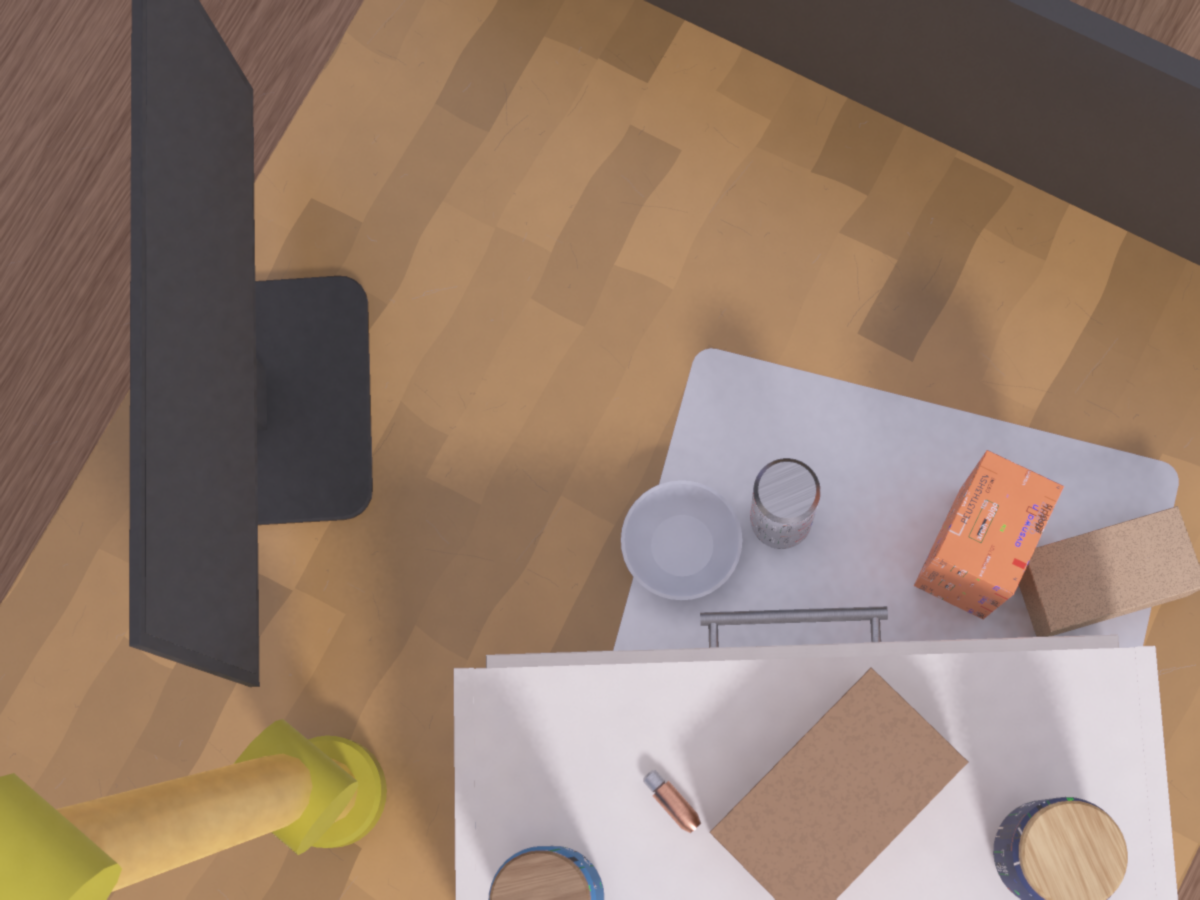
The camera is separated from the monitor at pixel (x=215, y=364) by 1.42 metres.
From the camera, the point at (x=1181, y=572) is more distant than the jar at pixel (x=1060, y=851) by 0.25 metres.
The point at (x=663, y=484) and the box at pixel (x=1109, y=573) are 0.37 metres apart.
Between the point at (x=951, y=642) and the point at (x=259, y=74), the one lying at greater depth is the point at (x=259, y=74).
The distance from the camera to the point at (x=663, y=484) is 1.57 metres.
The z-distance from the camera to the box at pixel (x=1109, y=573) is 1.50 metres.
Taking depth into account, the jar at pixel (x=1060, y=851) and the monitor at pixel (x=215, y=364) are 0.71 metres apart.
